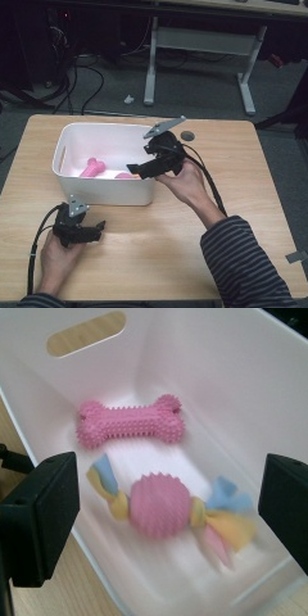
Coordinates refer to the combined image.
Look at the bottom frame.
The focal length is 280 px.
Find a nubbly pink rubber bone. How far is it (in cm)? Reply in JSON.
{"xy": [130, 421], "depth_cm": 29.7}
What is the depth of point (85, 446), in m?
0.300
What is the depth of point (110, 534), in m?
0.267
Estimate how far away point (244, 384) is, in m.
0.245
